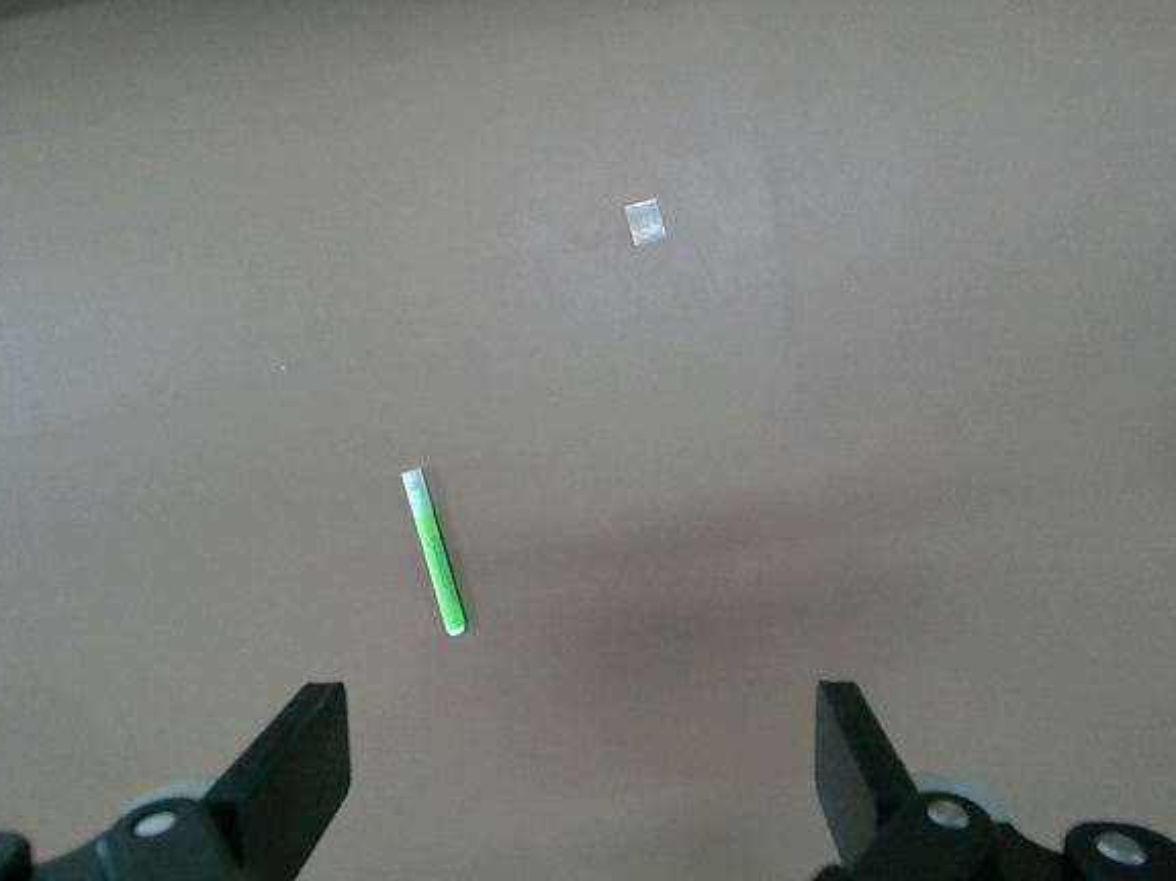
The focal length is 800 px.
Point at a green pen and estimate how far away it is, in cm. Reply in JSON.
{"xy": [434, 550], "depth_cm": 61.1}
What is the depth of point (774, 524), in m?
0.586
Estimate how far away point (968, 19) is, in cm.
54.6
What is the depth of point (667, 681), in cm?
60.3
